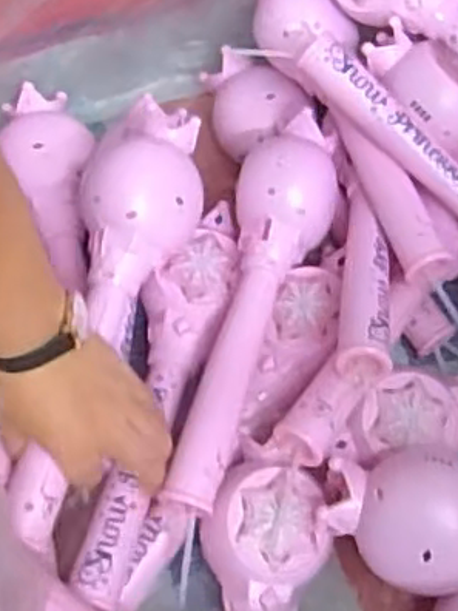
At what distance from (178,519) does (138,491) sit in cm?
3.9

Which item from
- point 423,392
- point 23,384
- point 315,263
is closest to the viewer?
point 23,384

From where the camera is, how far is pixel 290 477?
0.60 m

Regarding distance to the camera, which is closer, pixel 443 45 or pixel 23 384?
pixel 23 384

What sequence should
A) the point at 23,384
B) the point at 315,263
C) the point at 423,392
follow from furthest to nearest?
the point at 315,263 > the point at 423,392 > the point at 23,384

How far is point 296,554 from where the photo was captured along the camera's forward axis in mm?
584

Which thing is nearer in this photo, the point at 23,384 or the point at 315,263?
the point at 23,384

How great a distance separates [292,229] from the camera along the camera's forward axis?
2.108 feet

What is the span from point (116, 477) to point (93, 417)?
0.07 meters

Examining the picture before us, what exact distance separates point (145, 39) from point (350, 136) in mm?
220

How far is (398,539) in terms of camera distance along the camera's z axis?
1.773 ft

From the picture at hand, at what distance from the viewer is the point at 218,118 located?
29.83 inches

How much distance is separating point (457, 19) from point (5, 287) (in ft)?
1.29

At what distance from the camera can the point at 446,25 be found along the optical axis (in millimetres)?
653

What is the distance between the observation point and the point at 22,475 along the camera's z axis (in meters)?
0.56

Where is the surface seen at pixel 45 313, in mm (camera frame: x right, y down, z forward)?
(-105, 4, 523)

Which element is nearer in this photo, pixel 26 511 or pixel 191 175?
pixel 26 511

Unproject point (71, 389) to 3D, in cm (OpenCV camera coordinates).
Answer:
(-9.3, 5.0, 54.6)

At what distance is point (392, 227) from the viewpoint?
63.9 cm

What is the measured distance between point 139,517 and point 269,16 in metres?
0.40

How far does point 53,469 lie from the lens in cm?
56.8

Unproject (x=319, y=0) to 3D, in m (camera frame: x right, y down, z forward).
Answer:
(0.073, -0.246, 0.700)

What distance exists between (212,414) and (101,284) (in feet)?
0.38
